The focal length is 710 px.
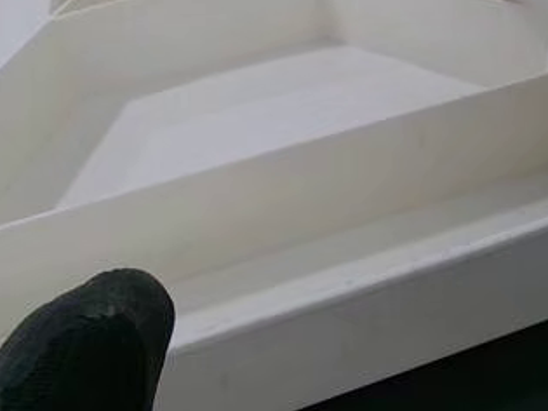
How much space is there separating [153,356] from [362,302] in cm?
5.9

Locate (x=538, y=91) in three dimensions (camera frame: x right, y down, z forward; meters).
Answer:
(0.065, -0.028, 0.170)

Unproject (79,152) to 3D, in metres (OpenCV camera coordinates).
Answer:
(-0.060, -0.016, 0.225)

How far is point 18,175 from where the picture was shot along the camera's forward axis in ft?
0.712

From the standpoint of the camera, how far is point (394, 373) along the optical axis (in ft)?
0.516

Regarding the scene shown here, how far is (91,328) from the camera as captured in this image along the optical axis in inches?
3.11

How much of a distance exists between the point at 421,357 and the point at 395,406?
0.012 metres

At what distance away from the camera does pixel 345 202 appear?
0.177 m

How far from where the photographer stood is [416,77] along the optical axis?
0.761 feet

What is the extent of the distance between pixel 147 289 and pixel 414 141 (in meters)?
0.097

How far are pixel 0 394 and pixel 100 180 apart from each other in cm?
14.9

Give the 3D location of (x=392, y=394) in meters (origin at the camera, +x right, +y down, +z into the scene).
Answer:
(0.027, 0.043, 0.158)

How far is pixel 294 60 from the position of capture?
0.820 ft

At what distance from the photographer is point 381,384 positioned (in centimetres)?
16.0

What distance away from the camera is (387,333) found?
0.148 metres

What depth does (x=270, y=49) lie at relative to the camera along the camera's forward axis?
255mm

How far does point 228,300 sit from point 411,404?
4.8 centimetres

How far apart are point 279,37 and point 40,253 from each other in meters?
0.132
